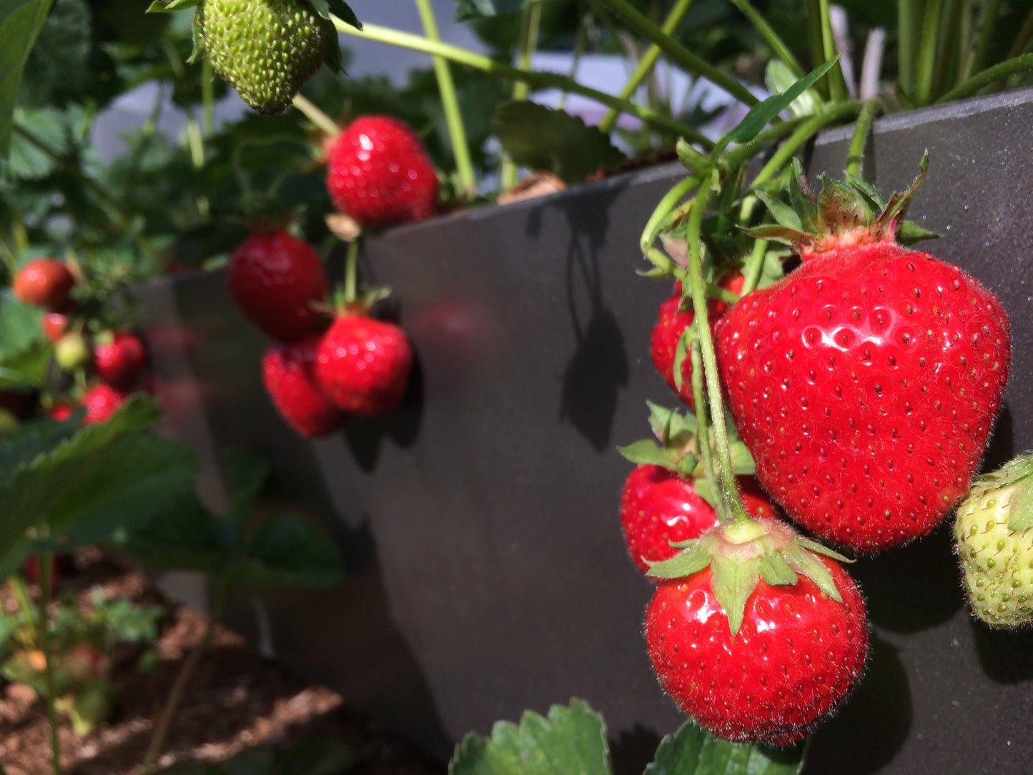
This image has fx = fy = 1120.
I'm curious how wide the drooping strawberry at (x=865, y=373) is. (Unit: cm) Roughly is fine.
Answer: 4
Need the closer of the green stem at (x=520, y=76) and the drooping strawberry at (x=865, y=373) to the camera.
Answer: drooping strawberry
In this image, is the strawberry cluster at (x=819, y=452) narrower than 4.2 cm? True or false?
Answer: false
